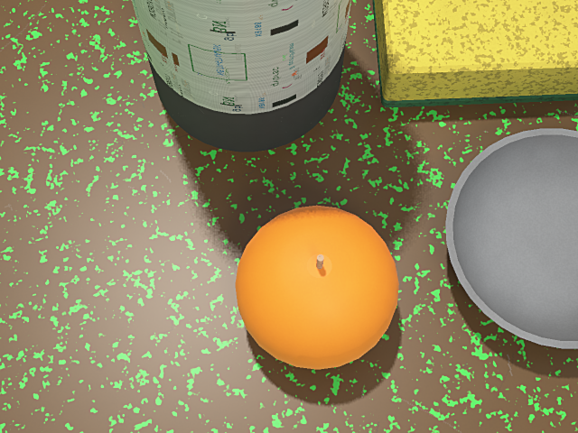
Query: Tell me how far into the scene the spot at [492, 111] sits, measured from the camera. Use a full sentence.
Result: The spot at [492, 111] lies at roughly 17.3 inches from the camera.
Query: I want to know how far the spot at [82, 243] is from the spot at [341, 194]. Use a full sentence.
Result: Measured in 3D, the distance from the spot at [82, 243] to the spot at [341, 194] is 4.6 inches.
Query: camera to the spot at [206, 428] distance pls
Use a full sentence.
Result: The spot at [206, 428] has a depth from the camera of 15.4 inches.
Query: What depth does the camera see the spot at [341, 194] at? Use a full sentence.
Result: From the viewpoint of this photo, the spot at [341, 194] is 16.8 inches away.
